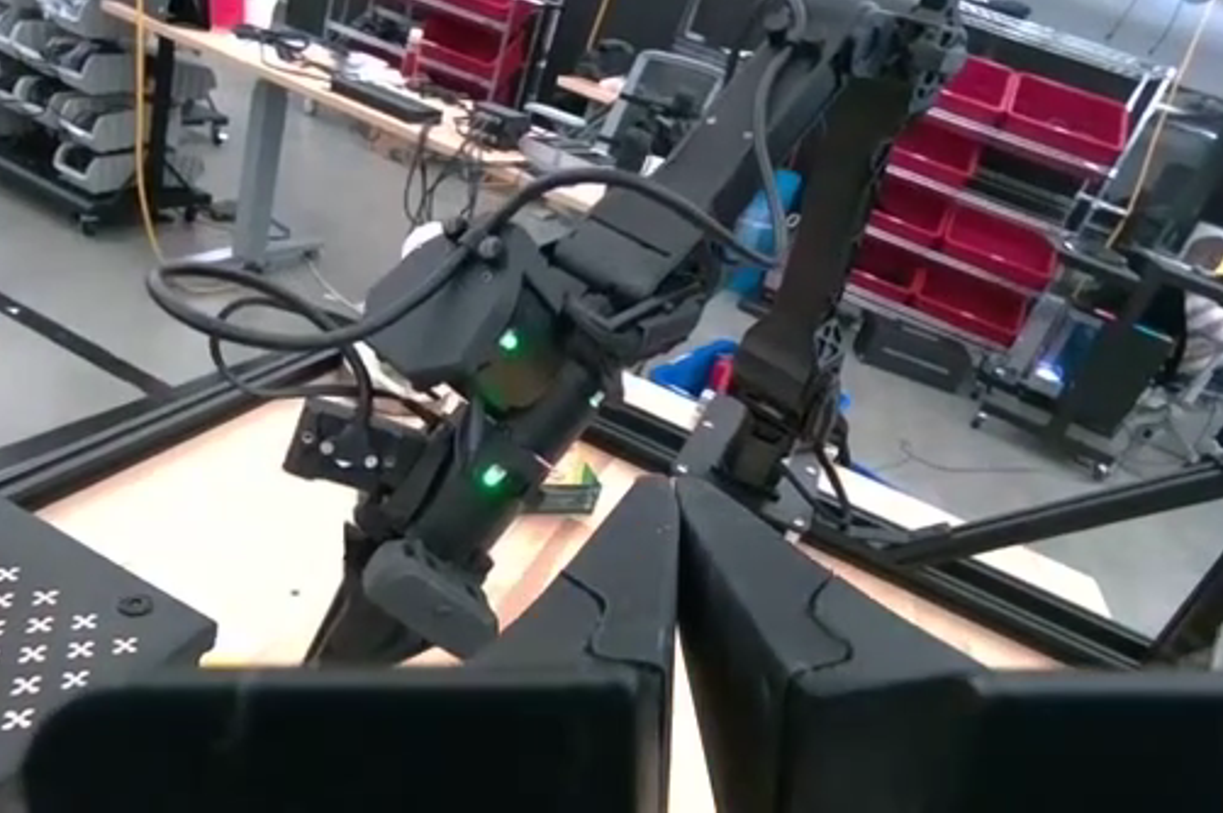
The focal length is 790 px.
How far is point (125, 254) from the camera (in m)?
2.586
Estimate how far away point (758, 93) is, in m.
0.411
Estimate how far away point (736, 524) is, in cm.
8.8
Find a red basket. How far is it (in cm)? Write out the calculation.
Position in the image: (1065, 118)
Opposite edges: (1015, 102), (1124, 138)
Span in pixels = √((1124 − 1015)² + (138 − 102)²) = 115 px
True span ≈ 51.8 cm
Depth = focal length × true span / span in pixels = 790 × 51.8 / 115 = 355.8 cm
